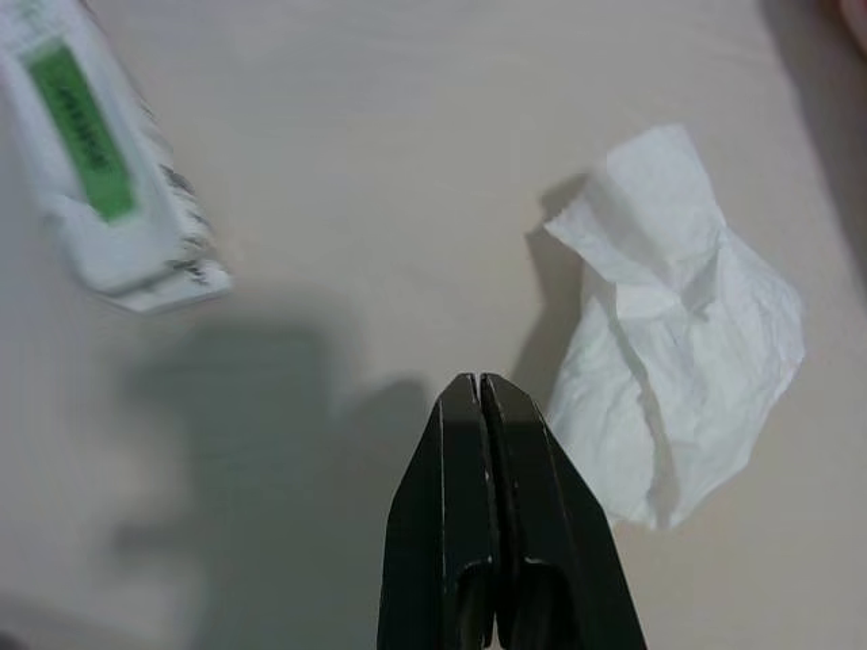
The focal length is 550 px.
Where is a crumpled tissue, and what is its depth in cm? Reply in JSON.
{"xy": [678, 367], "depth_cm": 13.9}
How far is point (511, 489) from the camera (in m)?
0.071
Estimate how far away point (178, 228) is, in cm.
16.1
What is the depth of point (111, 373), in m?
0.172
